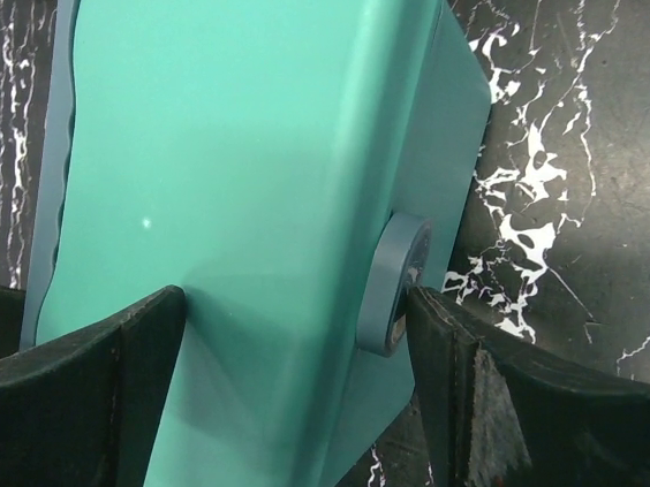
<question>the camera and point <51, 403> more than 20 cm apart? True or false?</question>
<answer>False.</answer>
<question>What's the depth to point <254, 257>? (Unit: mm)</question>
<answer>135 mm.</answer>
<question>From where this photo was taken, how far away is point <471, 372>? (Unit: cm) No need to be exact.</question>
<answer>9 cm, roughly.</answer>
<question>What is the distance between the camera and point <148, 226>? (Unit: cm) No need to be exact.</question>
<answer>The camera is 16 cm from point <148, 226>.</answer>
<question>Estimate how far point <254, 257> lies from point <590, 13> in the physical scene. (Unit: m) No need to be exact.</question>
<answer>That's roughly 0.21 m.</answer>
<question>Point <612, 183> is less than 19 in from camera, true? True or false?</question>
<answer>True.</answer>
